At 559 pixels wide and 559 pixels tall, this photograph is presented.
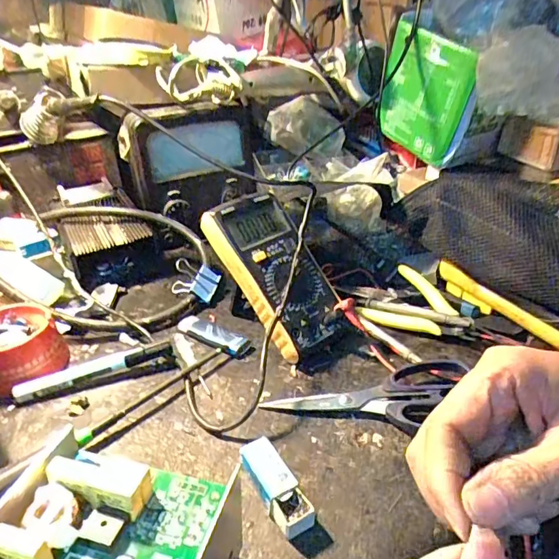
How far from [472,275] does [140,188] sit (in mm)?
444

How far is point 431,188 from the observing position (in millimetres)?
507

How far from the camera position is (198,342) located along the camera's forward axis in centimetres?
48.8

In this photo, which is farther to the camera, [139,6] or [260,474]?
[139,6]

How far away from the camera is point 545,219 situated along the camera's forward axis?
0.44 metres

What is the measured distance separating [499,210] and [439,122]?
0.565ft

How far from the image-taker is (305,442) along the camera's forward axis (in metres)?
0.38

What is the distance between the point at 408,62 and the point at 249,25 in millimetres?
373

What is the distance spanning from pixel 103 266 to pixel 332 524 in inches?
16.98

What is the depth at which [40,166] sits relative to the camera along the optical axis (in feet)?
2.26

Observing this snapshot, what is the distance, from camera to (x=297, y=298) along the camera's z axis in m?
0.46

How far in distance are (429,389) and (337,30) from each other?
44.1 centimetres

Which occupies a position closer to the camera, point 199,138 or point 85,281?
point 85,281

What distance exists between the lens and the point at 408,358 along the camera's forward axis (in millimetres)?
448

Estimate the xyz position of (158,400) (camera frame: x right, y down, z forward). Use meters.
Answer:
(-0.105, 0.105, 0.420)

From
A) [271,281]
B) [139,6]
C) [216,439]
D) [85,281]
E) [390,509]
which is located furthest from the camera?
[139,6]

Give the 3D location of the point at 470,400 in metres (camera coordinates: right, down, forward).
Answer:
(0.084, 0.053, 0.210)

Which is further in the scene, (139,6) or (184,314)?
(139,6)

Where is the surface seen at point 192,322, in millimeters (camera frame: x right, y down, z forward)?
(-92, 45, 508)

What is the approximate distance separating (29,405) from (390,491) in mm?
308

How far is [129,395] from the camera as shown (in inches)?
16.95

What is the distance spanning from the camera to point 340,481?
0.34 metres

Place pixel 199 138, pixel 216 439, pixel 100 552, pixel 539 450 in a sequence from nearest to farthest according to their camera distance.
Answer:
pixel 539 450, pixel 100 552, pixel 216 439, pixel 199 138
